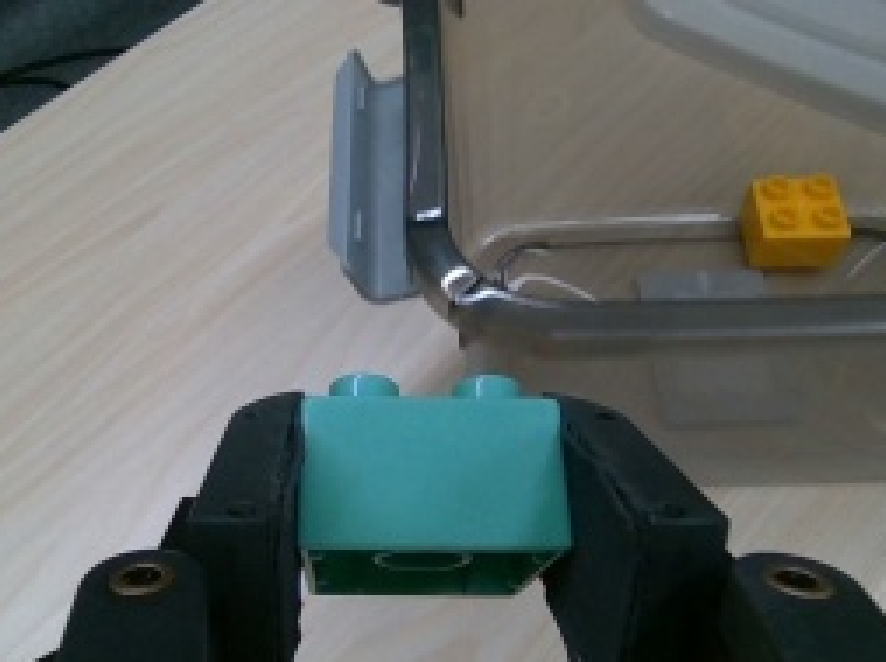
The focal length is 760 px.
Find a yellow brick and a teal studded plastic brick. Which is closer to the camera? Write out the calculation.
Yellow brick: at (793, 218), depth ≈ 29.9 cm
Teal studded plastic brick: at (432, 516), depth ≈ 9.2 cm
Compare the depths: 9.2 < 29.9
Closer to the camera: teal studded plastic brick
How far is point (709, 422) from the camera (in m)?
0.220
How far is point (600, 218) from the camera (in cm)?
33.7
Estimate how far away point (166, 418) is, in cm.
31.4
